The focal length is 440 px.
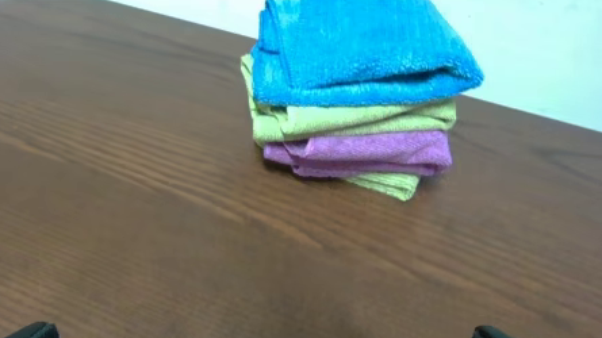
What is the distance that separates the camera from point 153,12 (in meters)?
0.643

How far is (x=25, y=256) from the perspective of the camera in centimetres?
26.9

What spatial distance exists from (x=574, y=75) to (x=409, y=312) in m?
0.453

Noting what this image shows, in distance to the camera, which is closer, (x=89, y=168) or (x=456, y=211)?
(x=89, y=168)

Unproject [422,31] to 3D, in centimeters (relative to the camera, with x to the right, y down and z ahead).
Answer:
(9.0, -10.3, 34.6)

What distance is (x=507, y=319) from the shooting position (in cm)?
31.2

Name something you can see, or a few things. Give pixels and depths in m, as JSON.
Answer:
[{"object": "lime-green cloth", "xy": [357, 121], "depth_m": 0.337}, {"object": "pink-purple cloth", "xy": [374, 152], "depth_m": 0.347}]

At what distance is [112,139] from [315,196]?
0.188 metres

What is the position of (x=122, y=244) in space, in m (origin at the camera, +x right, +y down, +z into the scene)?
(-0.125, 0.052, 0.294)

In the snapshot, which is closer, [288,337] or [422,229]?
[288,337]

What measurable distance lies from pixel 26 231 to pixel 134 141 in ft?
0.429

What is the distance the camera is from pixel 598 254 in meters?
0.390

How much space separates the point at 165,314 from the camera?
258 millimetres

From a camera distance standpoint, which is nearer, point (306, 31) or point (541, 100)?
point (306, 31)

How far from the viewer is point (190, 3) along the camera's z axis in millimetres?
658

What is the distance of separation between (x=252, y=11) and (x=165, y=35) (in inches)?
5.27

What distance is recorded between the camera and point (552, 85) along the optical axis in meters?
0.604

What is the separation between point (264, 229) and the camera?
334 mm
